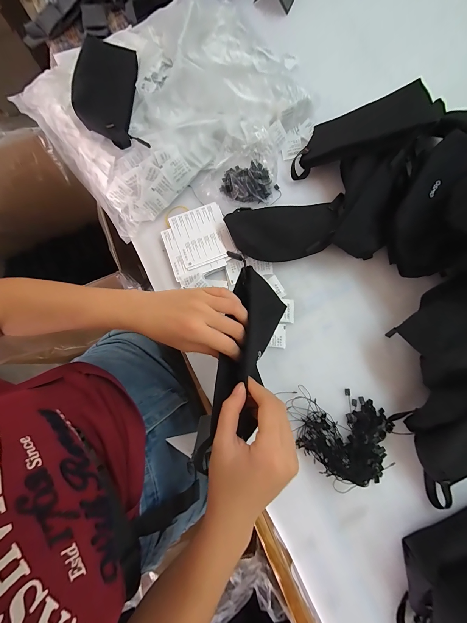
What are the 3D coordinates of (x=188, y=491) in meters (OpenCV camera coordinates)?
(-0.057, 0.230, 0.327)

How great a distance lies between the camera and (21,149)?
0.727 meters

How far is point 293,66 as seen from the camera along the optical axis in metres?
0.536

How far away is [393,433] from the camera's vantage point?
38.0cm

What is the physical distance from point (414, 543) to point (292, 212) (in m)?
0.511

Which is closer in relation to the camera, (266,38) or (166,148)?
(166,148)

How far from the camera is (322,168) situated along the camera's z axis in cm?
47.0

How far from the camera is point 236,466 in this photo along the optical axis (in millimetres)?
217

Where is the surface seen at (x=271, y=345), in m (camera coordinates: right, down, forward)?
(0.061, 0.054, 0.407)

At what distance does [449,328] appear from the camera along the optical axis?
33.3cm

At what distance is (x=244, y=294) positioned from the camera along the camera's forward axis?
0.295m

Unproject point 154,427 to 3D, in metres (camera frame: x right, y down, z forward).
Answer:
(-0.103, 0.151, 0.333)

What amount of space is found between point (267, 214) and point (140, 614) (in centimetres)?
52.6

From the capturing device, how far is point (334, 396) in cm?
39.5

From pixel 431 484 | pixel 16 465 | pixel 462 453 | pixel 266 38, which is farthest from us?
pixel 266 38

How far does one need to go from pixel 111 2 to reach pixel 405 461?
3.595 ft

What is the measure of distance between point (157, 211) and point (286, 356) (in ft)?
1.118

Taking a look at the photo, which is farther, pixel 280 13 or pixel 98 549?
pixel 280 13

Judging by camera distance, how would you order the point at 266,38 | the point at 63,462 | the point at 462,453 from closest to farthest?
the point at 63,462 → the point at 462,453 → the point at 266,38

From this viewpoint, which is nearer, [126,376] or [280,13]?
[126,376]

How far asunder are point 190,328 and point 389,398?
0.339 meters

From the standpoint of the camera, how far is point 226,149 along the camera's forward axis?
47.2 centimetres

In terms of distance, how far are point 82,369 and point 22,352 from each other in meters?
0.482
